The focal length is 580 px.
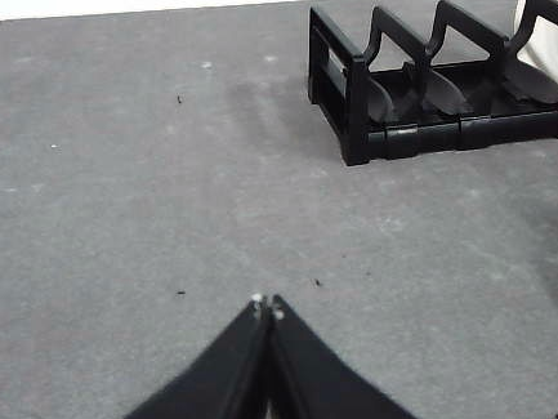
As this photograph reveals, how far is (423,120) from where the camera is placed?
1.384ft

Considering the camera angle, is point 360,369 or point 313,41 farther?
point 313,41

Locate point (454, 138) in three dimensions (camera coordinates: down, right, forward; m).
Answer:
(-0.051, 0.125, 0.420)

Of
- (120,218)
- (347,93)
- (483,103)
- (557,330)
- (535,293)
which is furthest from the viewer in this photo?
(483,103)

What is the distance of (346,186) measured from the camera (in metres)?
0.388

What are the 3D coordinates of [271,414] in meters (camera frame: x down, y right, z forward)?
(0.043, -0.002, 0.124)

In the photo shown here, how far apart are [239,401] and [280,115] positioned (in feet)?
1.310

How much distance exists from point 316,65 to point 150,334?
0.898 feet

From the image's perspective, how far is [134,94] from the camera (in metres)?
0.512

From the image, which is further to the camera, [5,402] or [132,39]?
[132,39]

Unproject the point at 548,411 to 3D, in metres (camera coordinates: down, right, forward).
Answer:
(0.084, 0.111, 0.248)

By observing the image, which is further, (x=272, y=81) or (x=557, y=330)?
(x=272, y=81)

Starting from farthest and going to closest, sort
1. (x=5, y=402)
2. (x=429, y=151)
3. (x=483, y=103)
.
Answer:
(x=483, y=103)
(x=429, y=151)
(x=5, y=402)

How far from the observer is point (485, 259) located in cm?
32.6

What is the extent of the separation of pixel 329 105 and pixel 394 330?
0.750ft

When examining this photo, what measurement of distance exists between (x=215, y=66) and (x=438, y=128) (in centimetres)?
24.3

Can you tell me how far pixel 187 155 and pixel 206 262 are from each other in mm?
121

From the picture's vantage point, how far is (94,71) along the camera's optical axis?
556 mm

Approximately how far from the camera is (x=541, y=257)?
32.7cm

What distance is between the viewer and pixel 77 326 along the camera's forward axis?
0.946 ft

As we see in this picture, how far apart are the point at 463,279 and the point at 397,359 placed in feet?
0.224

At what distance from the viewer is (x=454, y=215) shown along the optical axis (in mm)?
359

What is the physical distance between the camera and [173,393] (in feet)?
0.286
